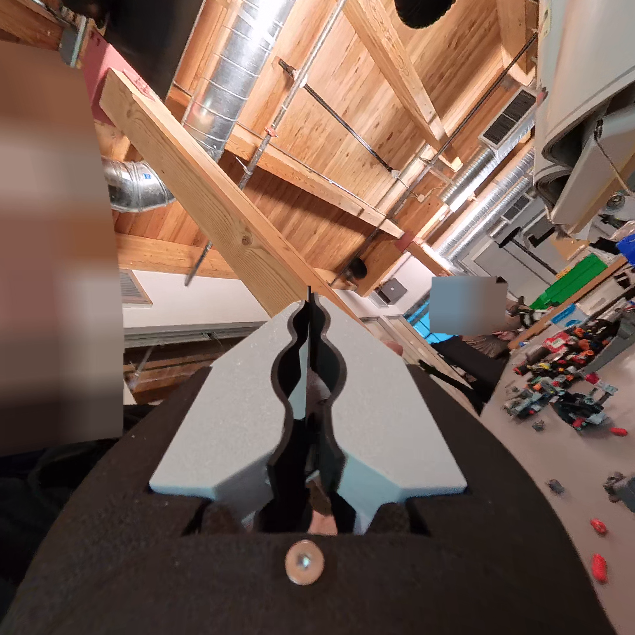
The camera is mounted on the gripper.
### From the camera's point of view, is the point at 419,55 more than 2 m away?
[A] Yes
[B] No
[A]

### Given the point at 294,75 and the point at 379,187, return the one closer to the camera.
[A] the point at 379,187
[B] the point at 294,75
[B]

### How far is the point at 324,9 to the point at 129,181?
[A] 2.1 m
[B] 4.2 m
[A]

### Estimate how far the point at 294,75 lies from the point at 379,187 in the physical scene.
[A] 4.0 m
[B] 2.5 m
[B]

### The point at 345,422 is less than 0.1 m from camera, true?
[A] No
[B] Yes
[B]

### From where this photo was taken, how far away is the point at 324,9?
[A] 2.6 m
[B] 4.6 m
[A]

